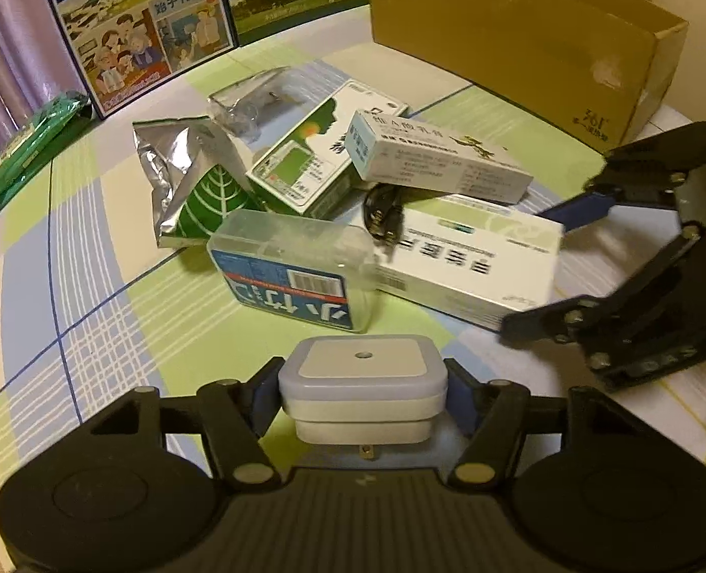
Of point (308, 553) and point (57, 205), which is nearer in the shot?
point (308, 553)

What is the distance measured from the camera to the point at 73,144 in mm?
369

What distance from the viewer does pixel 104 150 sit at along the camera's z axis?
1.136ft

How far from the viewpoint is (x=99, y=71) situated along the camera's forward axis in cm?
34.0

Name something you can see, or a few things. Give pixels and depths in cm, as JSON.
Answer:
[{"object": "tablecloth", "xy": [114, 264], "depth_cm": 25.4}, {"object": "foil pouch", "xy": [200, 188], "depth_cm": 22.5}, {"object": "cardboard box", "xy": [520, 40], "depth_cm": 26.2}, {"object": "night light", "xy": [363, 385], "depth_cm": 11.7}]

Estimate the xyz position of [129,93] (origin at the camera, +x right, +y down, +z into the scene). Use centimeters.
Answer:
(-30.0, -25.1, 39.1)

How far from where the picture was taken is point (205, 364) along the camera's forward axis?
0.679ft

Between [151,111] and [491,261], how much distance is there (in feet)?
1.377

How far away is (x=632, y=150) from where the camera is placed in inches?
6.47

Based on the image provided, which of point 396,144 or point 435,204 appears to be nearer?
point 396,144

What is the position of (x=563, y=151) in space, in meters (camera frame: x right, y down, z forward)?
(0.183, -0.117, 0.280)

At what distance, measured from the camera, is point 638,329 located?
0.368 feet

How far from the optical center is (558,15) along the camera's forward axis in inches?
8.40

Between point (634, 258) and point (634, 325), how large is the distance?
5.58 inches

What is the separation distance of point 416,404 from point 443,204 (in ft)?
0.438

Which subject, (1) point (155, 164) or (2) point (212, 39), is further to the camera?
(2) point (212, 39)

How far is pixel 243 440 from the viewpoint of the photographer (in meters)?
0.073

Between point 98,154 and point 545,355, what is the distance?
46.8 centimetres
